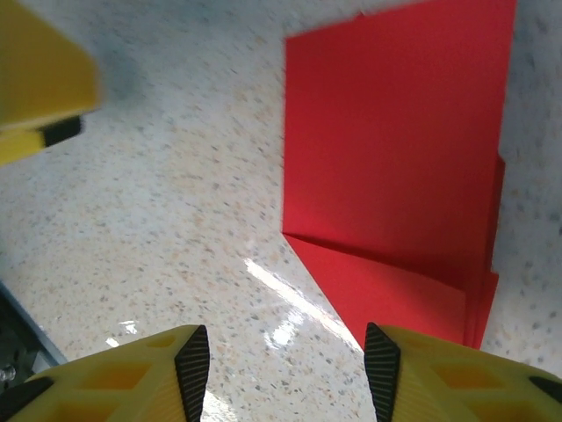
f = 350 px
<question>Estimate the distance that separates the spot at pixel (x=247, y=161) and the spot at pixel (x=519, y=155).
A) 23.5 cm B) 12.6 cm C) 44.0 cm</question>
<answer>B</answer>
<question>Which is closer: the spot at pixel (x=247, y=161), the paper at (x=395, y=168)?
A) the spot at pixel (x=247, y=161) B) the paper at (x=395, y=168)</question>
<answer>B</answer>
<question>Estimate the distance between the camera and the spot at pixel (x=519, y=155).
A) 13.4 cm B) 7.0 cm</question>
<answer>A</answer>
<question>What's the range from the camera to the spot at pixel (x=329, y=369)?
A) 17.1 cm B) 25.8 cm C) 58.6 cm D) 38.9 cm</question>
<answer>A</answer>
